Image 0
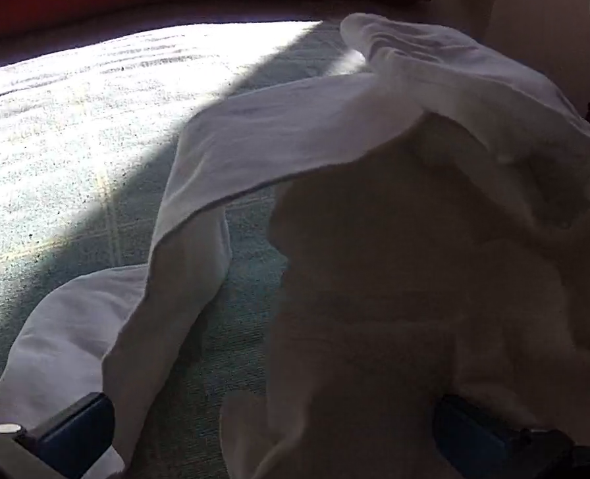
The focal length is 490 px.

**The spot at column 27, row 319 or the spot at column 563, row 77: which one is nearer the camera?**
the spot at column 27, row 319

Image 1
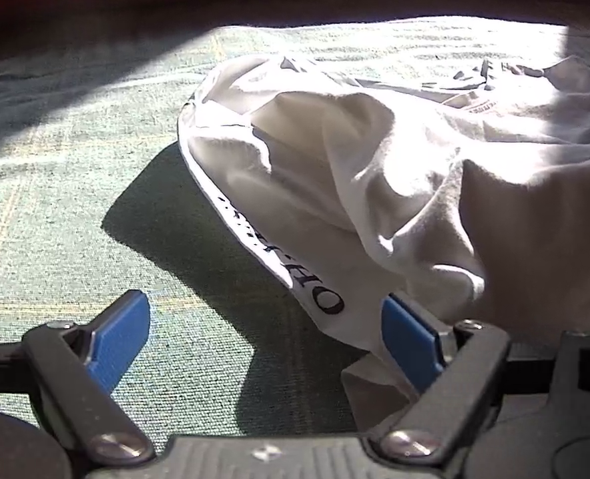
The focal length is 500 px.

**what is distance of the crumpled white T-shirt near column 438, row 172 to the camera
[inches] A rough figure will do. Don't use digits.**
nine inches

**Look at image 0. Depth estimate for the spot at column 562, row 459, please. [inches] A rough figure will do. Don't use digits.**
three inches

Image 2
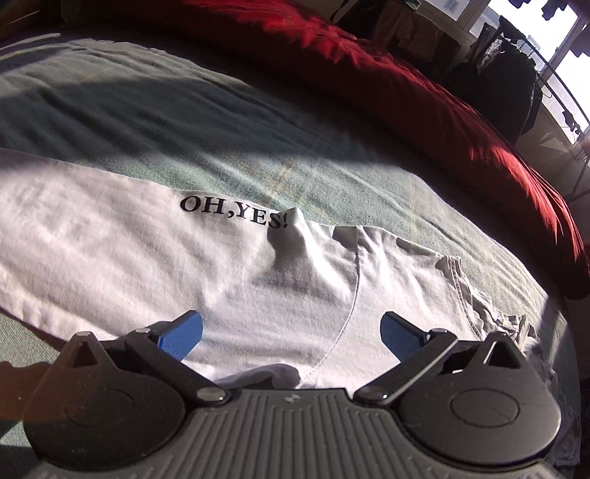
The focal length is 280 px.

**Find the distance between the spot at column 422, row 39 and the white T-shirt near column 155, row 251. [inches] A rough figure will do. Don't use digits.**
sixty-four inches

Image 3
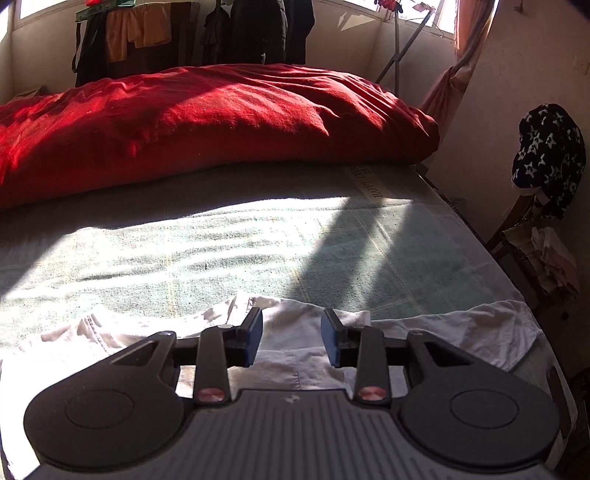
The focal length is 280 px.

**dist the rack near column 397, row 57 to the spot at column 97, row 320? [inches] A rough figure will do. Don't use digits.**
ninety-three inches

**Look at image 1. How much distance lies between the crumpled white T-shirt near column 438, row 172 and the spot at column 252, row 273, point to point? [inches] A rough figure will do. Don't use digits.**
four inches

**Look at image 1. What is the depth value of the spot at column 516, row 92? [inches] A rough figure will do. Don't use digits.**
sixteen inches

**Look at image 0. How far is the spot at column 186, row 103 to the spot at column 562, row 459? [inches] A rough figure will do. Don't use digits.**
sixteen inches

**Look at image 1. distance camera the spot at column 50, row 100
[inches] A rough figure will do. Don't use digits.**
fifteen inches

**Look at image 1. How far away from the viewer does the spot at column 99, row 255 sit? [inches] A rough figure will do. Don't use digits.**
ten inches

